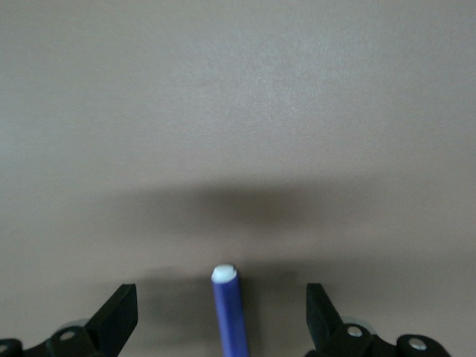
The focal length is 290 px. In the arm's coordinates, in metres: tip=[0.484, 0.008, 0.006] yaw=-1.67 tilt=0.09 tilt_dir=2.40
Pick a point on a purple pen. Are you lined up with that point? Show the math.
Purple pen: pixel (230, 312)
Going straight down, the gripper lands at: (222, 290)
Gap right in the picture ~ 0.004 m
Gap up in the picture ~ -0.012 m
Picture right, in the arm's axes = (cos(yaw), sin(yaw)) = (cos(-1.67), sin(-1.67)) = (-0.099, -0.995)
Picture up, in the arm's axes = (-sin(yaw), cos(yaw)) = (0.995, -0.099)
Move = gap right * picture right + gap up * picture up = 0.004 * (-0.099, -0.995) + (-0.012) * (0.995, -0.099) = (-0.012, -0.003) m
New position = tip + move = (0.484, 0.008) + (-0.012, -0.003) = (0.472, 0.005) m
Length of the move = sqrt((-0.012)**2 + (-0.003)**2) = 0.012 m
Lined up (within 0.02 m)? 0.012 < 0.02, so yes
